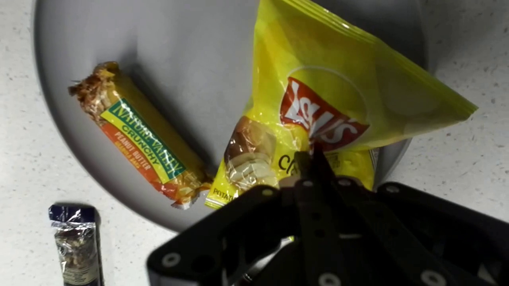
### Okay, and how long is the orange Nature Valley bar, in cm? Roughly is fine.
12

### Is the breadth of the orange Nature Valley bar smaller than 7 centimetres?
Yes

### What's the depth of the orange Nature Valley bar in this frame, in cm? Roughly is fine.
21

